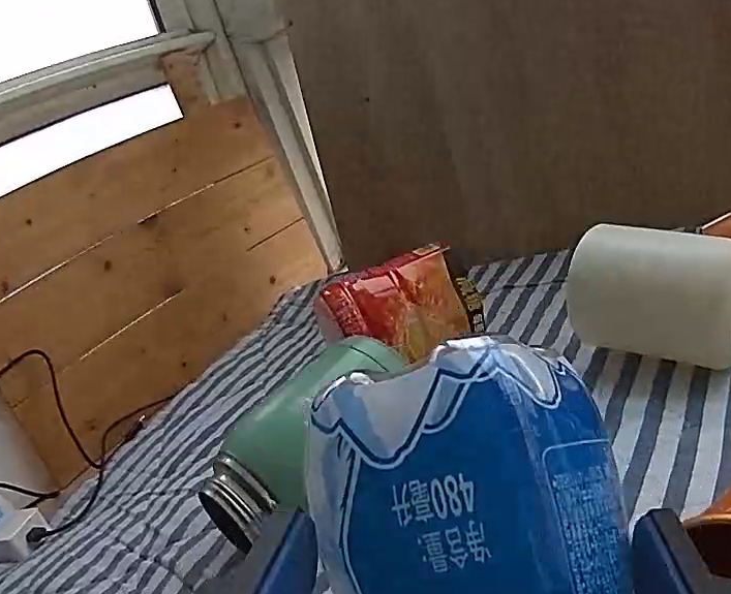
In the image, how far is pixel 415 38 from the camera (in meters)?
0.597

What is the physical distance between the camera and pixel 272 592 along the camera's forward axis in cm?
9.3

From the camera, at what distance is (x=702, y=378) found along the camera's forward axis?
0.983 feet

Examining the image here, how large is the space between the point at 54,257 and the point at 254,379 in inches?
9.65

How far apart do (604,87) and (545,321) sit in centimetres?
22.0

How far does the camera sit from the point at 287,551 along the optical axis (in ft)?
0.338

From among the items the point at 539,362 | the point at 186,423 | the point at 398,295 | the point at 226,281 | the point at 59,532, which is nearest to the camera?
the point at 539,362

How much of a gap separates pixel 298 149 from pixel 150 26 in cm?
27.5

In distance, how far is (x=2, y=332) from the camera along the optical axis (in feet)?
1.758

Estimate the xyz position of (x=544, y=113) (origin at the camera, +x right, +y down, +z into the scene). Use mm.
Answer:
(155, -167, 539)

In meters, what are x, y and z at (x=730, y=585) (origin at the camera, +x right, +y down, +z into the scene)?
(0.055, 0.044, 0.078)

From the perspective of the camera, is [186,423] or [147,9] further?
[147,9]

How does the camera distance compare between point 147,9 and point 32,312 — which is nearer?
point 32,312

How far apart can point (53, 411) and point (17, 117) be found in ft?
1.033

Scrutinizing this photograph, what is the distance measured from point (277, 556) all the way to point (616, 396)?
26.5 cm

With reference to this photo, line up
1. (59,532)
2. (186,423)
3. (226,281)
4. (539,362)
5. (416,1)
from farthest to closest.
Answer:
(226,281)
(416,1)
(186,423)
(59,532)
(539,362)

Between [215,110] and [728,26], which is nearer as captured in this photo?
[728,26]

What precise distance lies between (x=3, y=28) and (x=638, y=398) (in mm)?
761

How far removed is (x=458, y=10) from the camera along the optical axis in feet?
1.838

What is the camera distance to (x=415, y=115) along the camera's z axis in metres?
0.624

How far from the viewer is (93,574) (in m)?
0.359

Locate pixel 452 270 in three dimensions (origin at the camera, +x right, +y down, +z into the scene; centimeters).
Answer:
(5.8, -1.8, 42.3)

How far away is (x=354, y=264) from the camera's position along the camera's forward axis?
2.400 ft
